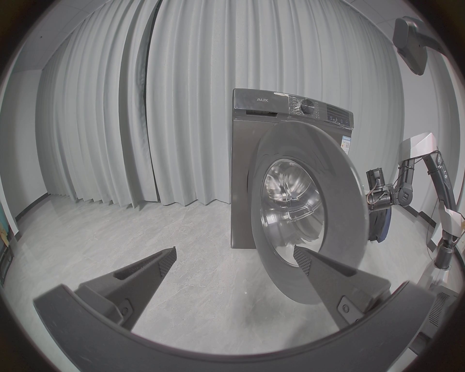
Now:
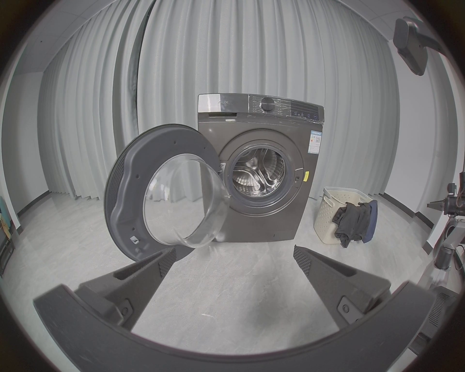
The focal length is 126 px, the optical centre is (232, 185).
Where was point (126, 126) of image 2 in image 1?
[133, 124]
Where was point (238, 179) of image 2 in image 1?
[270, 183]
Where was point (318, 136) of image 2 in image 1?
[348, 141]
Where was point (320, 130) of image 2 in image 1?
[350, 135]
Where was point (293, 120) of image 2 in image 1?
[328, 124]
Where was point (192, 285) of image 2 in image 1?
[222, 299]
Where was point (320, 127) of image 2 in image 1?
[350, 133]
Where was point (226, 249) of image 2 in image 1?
[251, 256]
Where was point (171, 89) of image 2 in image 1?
[184, 85]
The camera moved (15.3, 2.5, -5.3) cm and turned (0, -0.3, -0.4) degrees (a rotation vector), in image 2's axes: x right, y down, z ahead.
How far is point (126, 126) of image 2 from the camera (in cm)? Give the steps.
Same point in image 1: (133, 124)
Lens distortion: too large to triangulate
Depth ~ 86.5 cm
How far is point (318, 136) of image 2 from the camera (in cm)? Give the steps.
Same point in image 1: (348, 141)
Lens distortion: too large to triangulate
Depth ~ 50.7 cm
